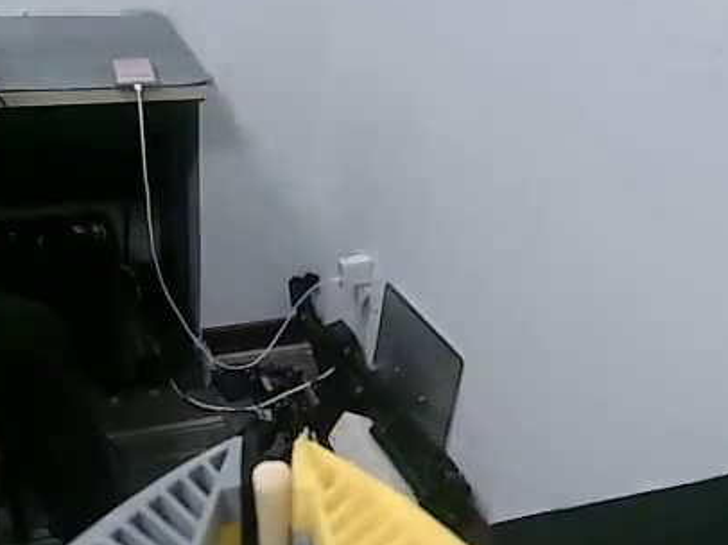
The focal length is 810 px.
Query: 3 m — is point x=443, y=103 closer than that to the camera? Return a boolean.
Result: true
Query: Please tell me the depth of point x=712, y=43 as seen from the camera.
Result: 0.83 m
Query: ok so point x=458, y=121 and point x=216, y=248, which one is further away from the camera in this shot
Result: point x=216, y=248
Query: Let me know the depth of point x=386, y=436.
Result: 1.56 m
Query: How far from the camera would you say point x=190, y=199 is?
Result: 1.75 m
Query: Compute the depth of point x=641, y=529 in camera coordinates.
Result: 0.57 m
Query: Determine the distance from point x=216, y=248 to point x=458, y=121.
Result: 0.79 m
